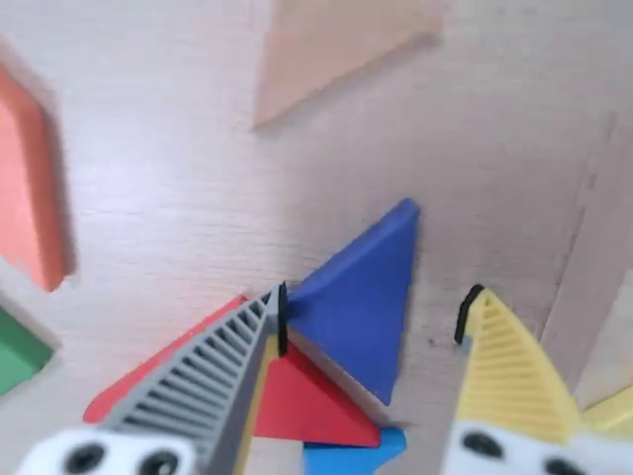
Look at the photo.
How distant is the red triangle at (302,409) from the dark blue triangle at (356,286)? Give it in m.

0.047

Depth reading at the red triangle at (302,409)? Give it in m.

0.137

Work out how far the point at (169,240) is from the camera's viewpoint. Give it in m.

0.120

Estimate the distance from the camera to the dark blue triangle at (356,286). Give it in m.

0.117

